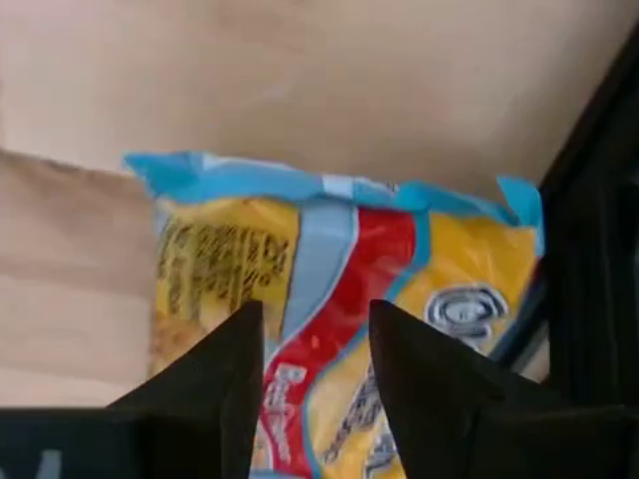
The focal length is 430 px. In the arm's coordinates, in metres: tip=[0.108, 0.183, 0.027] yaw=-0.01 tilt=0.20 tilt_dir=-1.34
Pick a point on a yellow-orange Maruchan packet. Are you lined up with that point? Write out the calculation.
Yellow-orange Maruchan packet: pixel (258, 253)
Where the gripper would land: (320, 301)
Offset right in the image ≈ -0.015 m
Offset up in the image ≈ 0.015 m
Image right, in the arm's axes = (cos(yaw), sin(yaw)) = (cos(-0.01), sin(-0.01)) = (1.000, -0.010)
Image up, in the arm's axes = (-sin(yaw), cos(yaw)) = (0.010, 1.000)
Move = offset right × image right + offset up × image up = -0.015 × (1.000, -0.010) + 0.015 × (0.010, 1.000) = (-0.015, 0.015) m
New position = tip + move = (0.108, 0.183) + (-0.015, 0.015) = (0.093, 0.198) m
Distance to move = √((-0.015)² + 0.015²) = 0.021 m
Lined up (within 0.02 m)? 0.021 ≥ 0.02, so no
